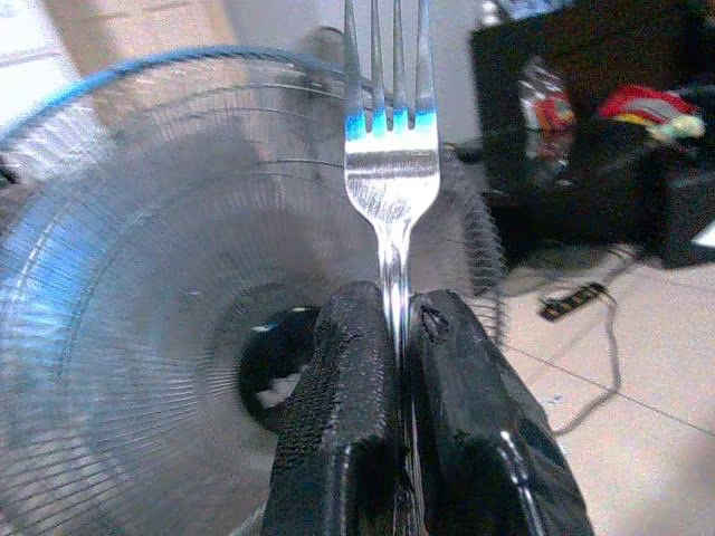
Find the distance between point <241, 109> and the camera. approximately 11 inches
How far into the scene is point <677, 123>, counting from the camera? approximately 43 inches
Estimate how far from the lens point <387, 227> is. approximately 4 inches
